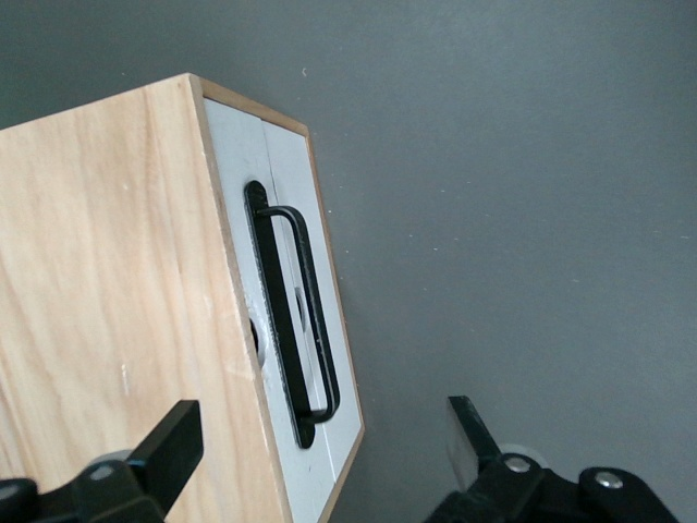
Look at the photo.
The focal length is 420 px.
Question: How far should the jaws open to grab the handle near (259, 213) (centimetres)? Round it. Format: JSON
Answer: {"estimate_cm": 4}

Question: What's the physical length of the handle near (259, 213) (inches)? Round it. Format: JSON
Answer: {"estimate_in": 6}

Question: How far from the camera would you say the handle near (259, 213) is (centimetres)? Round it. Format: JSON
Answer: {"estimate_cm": 30}

